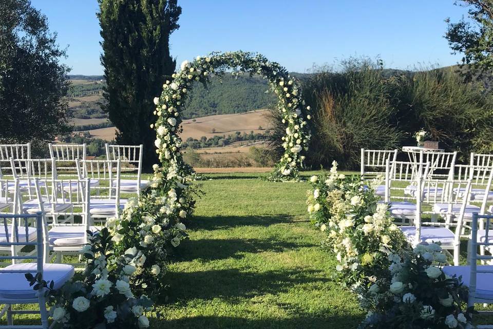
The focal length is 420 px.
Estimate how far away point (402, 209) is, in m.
4.348
